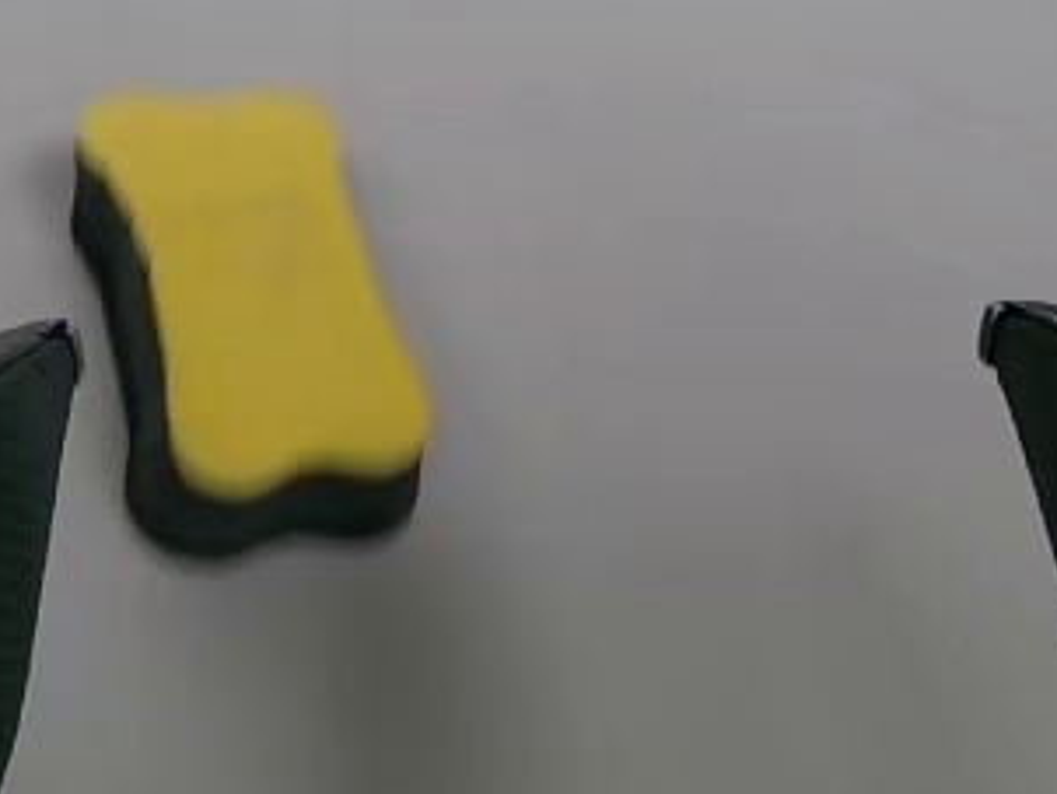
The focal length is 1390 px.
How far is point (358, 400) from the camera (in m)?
0.168
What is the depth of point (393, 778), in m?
0.150
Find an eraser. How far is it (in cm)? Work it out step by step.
Pixel: (250, 306)
Opposite edges: (112, 343), (383, 289)
Size in pixels = √((383 - 112)² + (343 - 289)²) = 276 px
Actual size ≈ 3.5 cm
Distance = focal length · actual size / size in pixels = 1390 · 3.5 / 276 = 17.6 cm
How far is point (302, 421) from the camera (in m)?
0.164
